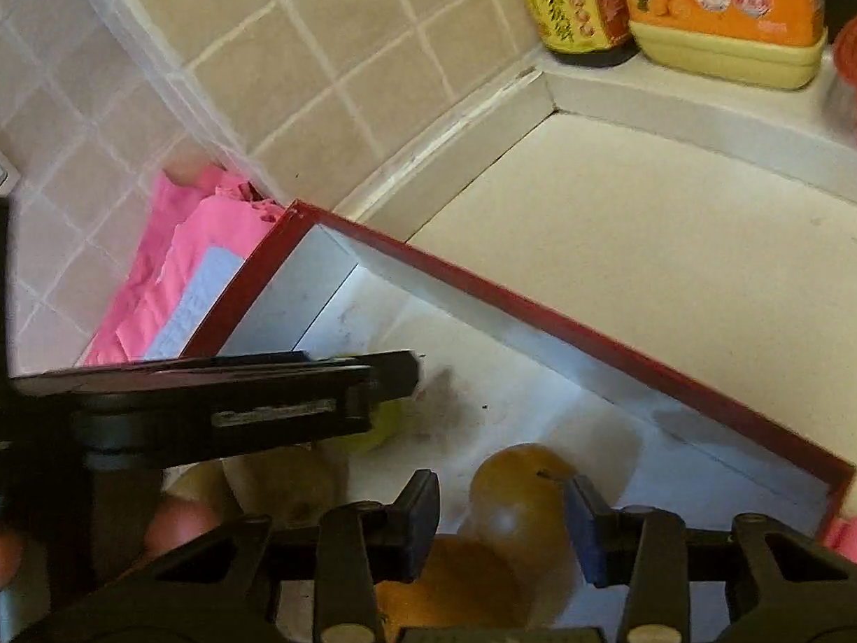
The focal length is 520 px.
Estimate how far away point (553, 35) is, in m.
0.368
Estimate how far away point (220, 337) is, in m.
0.281
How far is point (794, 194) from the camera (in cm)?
30.6
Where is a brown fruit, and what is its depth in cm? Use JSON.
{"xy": [515, 487], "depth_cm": 18.2}
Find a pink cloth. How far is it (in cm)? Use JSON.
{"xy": [220, 209], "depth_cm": 36.0}
